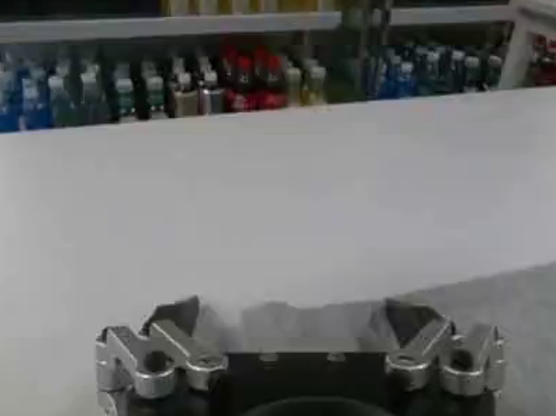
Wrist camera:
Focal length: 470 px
Is the distance from the camera to the spot at [504, 137] greater than the distance to the spot at [289, 65]? (Y/N)
Answer:
N
Could you check if the spot at [261, 89] is closer to the camera than 260 centimeters? (Y/N)
Answer:
Y
How much distance separates the camera from the spot at [82, 118]? No need to be exact.
Answer:
From the look of it, the spot at [82, 118] is 112 centimeters from the camera.
In this image, is the spot at [64, 256] over 17 centimeters away from the camera? (Y/N)
Answer:
Y
The spot at [251, 118] — depth? No need to be exact.
Answer:
In camera coordinates, the spot at [251, 118] has a depth of 42 centimeters.
Find the depth of the spot at [327, 113]. No need to be exact.
Answer:
In camera coordinates, the spot at [327, 113] has a depth of 44 centimeters.
